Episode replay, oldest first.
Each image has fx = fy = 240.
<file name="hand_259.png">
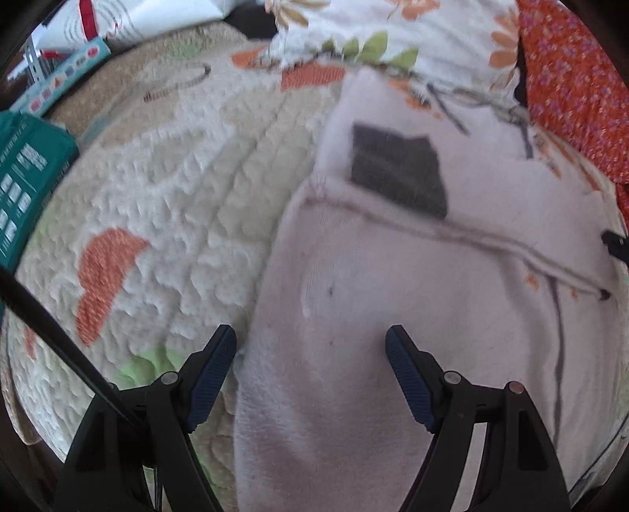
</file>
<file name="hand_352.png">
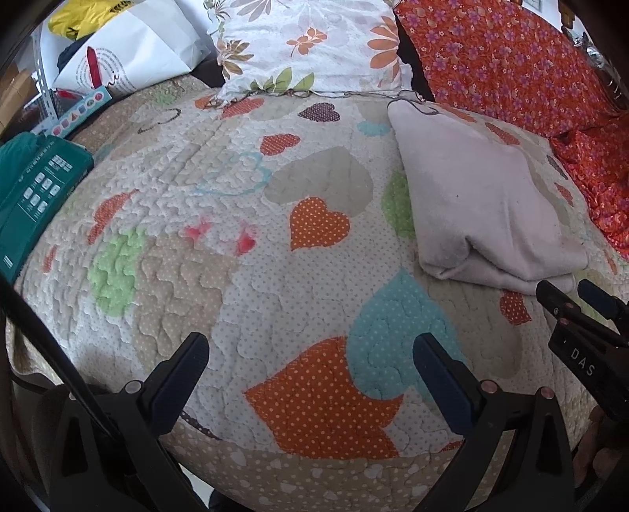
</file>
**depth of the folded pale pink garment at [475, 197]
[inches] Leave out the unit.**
6.5

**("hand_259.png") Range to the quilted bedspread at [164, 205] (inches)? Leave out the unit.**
5.8

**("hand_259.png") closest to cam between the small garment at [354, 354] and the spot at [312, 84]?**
small garment at [354, 354]

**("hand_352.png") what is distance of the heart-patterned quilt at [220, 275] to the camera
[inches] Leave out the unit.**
6.9

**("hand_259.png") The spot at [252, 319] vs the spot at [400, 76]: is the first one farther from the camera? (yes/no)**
no

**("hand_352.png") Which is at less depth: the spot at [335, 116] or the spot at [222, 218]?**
spot at [222, 218]

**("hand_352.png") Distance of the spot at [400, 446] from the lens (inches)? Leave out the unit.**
4.3

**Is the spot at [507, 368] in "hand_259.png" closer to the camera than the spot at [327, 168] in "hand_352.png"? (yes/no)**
yes

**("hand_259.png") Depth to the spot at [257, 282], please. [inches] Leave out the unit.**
5.3

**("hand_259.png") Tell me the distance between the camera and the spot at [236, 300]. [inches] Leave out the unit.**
5.1

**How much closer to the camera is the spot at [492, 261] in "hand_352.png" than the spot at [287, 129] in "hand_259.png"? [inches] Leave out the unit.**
1.8

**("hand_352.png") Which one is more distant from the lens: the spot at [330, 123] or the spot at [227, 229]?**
spot at [330, 123]

